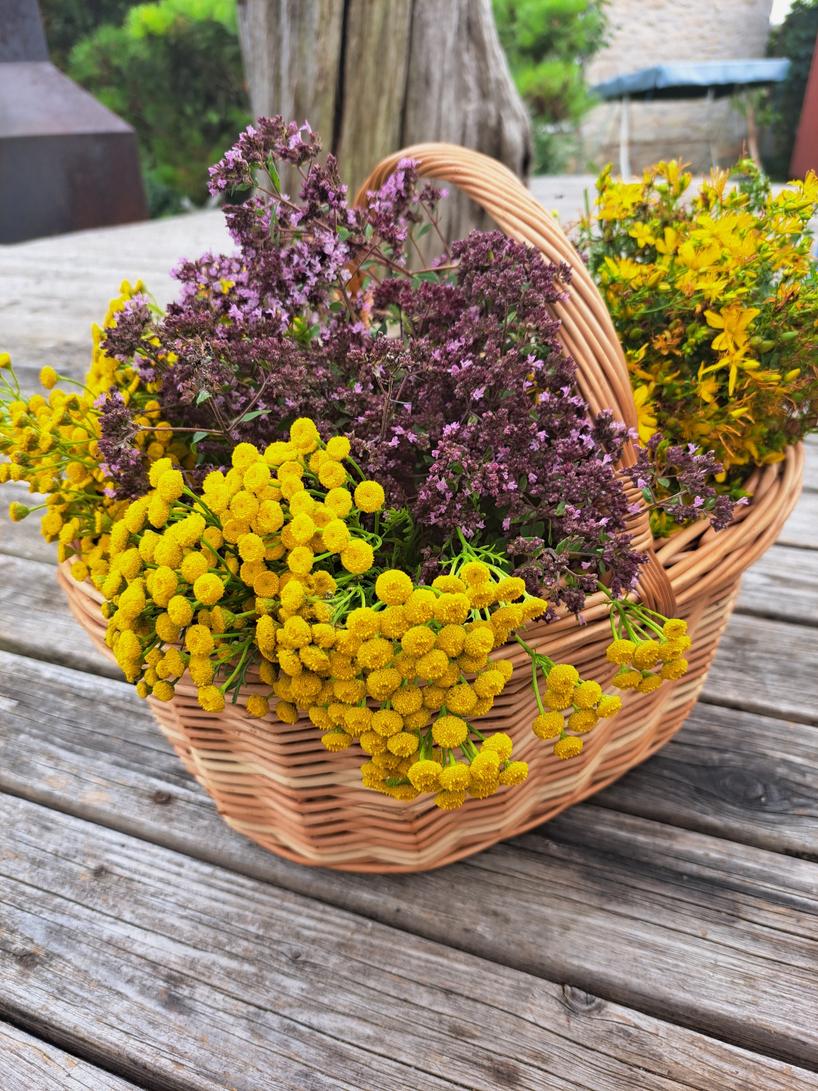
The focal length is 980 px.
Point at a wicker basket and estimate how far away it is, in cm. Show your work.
Location: (675, 581)
Edges: (321, 864), (631, 400)
Span in the image = sqrt((631 - 321)^2 + (864 - 400)^2) = 558 px
Physical span ≈ 29.1 cm
Distance = focal length * physical span / span in the image = 980 * 29.1 / 558 = 51.1 cm
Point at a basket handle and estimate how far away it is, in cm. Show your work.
Location: (571, 313)
Edges: (459, 146), (672, 614)
Span in the image = sqrt((672 - 459)^2 + (614 - 146)^2) = 514 px
Physical span ≈ 26.0 cm
Distance = focal length * physical span / span in the image = 980 * 26.0 / 514 = 49.6 cm
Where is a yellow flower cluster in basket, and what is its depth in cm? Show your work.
Location: (312, 624)
Edges: (120, 519), (578, 746)
Span in the image = sqrt((578 - 120)^2 + (746 - 519)^2) = 511 px
Physical span ≈ 21.5 cm
Distance = focal length * physical span / span in the image = 980 * 21.5 / 511 = 41.2 cm
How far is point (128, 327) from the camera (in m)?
0.503
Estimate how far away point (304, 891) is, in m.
0.530
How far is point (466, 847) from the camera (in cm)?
53.6
